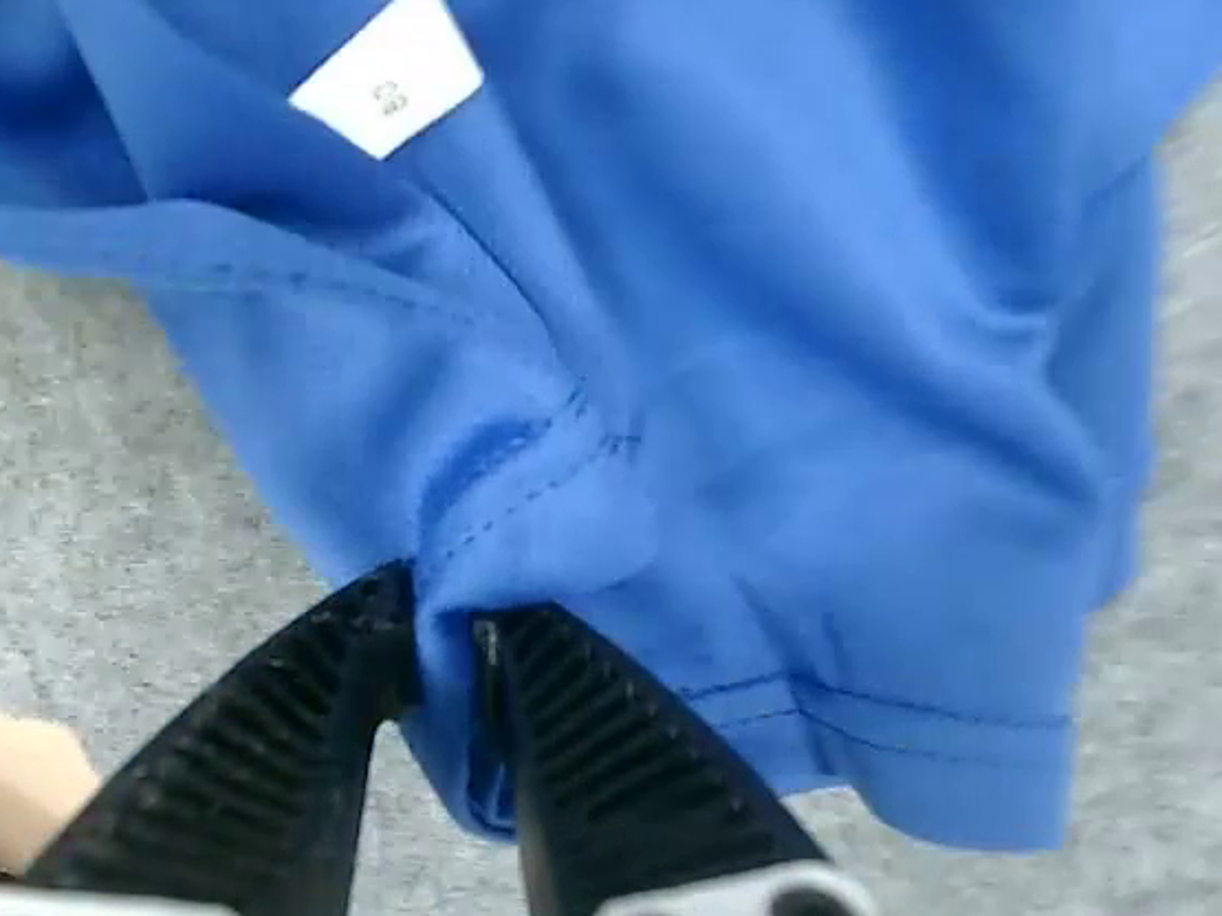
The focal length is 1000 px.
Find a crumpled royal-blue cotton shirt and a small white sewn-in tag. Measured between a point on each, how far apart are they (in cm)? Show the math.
Crumpled royal-blue cotton shirt: at (760, 340), depth ≈ 14.1 cm
Small white sewn-in tag: at (388, 73), depth ≈ 12.8 cm
Offset across the image ≈ 6.0 cm
Depth offset = 14.1 - 12.8 = 1.3 cm
Distance = √(offset across the image² + depth offset²) = √(6.0² + 1.3²) = 6.1 cm
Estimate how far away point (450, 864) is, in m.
0.231
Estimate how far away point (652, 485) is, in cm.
15.1
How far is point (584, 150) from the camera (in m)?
0.132
